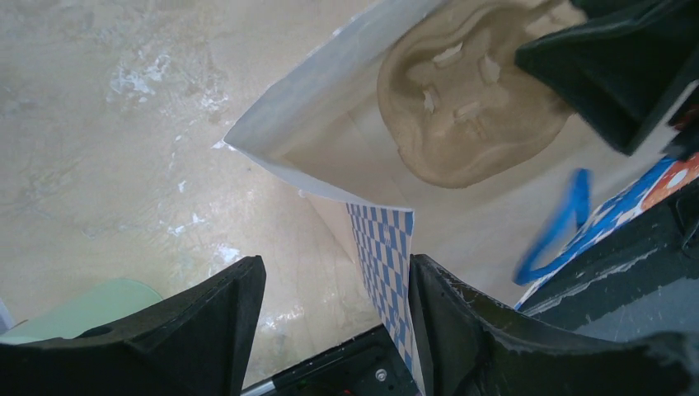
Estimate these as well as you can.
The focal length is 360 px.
Depth estimate for the spot at <525, 114>, please.
=> 8.8 inches.
Where along the depth axis is the spot at <292, 254>, counting from the camera?
=> 15.8 inches.
Which one is farther, camera-wise: the spot at <434, 106> or the spot at <46, 82>?
=> The spot at <46, 82>.
How far is the spot at <164, 313> from where the picture was taken?
=> 3.3 inches.
How far away from the viewer does the spot at <515, 117> sit?
=> 9.0 inches.
Estimate the distance between the camera and the spot at <539, 24>.
=> 7.5 inches.
